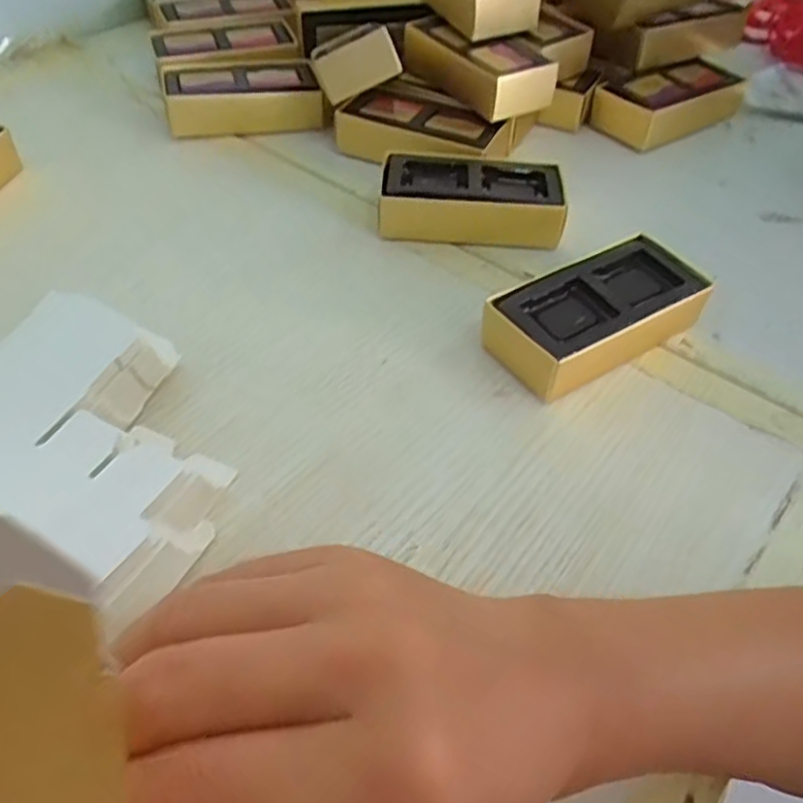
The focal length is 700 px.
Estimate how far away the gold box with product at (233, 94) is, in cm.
54.0
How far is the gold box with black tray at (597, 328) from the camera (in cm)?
38.0
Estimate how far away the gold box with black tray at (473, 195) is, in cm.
45.3
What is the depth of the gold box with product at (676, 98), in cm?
56.1
